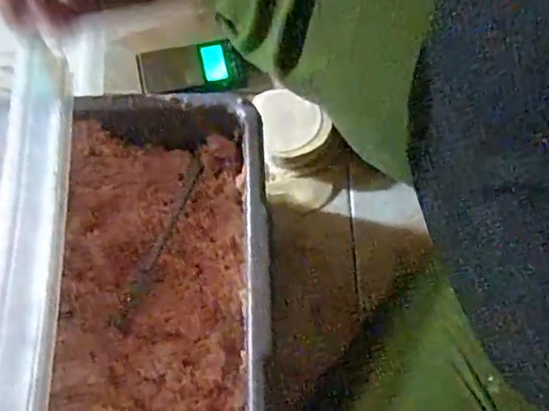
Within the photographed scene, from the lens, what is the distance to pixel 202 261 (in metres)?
0.464

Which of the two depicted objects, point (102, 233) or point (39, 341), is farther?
point (102, 233)

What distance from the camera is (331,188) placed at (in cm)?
54.3

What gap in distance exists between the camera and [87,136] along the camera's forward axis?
445 millimetres

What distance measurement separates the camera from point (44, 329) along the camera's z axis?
35.6cm

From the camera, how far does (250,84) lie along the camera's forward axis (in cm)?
58.4

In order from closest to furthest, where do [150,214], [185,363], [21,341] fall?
[21,341] < [185,363] < [150,214]

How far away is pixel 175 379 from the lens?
41.2cm

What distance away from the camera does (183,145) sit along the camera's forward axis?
0.459 meters

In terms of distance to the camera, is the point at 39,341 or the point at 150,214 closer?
the point at 39,341

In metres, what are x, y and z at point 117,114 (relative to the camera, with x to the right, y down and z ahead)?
(-0.125, -0.072, 0.443)

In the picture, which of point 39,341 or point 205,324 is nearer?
point 39,341

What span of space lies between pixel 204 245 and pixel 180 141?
0.089 metres

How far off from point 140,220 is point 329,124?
7.88 inches

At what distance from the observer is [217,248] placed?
0.462m

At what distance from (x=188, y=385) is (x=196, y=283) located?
0.289 ft

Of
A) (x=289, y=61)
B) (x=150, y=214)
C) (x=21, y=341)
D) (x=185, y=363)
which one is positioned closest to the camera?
(x=21, y=341)

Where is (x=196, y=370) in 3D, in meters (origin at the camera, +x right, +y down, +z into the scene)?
(-0.062, 0.130, 0.418)

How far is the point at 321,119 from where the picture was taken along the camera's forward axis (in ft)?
1.729

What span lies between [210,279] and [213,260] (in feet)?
0.055

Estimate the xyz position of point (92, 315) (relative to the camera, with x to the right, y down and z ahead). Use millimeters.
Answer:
(-148, 90, 439)

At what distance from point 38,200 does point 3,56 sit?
0.418 ft

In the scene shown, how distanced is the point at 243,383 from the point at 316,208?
19.6 centimetres
